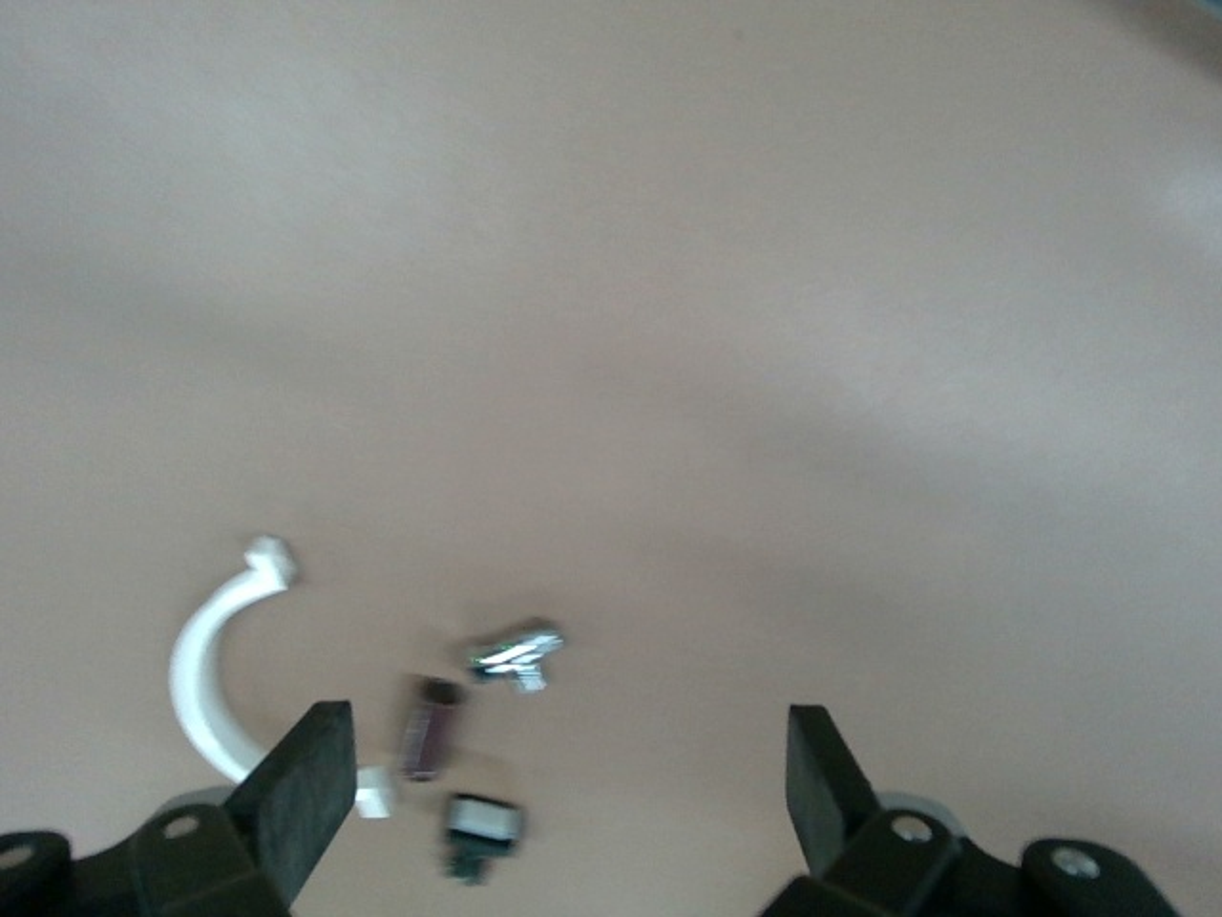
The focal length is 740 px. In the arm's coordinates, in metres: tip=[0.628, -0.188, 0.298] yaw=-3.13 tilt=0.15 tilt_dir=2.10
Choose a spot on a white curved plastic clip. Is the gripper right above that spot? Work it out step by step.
White curved plastic clip: at (205, 717)
Going straight down, the gripper lands at: (563, 462)
Offset right in the image ≈ -0.234 m
Offset up in the image ≈ -0.156 m
Image right, in the arm's axes = (cos(yaw), sin(yaw)) = (cos(-3.13), sin(-3.13)) = (-1.000, -0.012)
Image up, in the arm's axes = (-sin(yaw), cos(yaw)) = (0.012, -1.000)
Move = offset right × image right + offset up × image up = -0.234 × (-1.000, -0.012) + (-0.156) × (0.012, -1.000) = (0.232, 0.159) m
Goal = tip + move = (0.628, -0.188) + (0.232, 0.159) = (0.860, -0.029) m
Distance to move = √(0.232² + 0.159²) = 0.281 m
Lined up (within 0.02 m)? 0.281 ≥ 0.02, so no
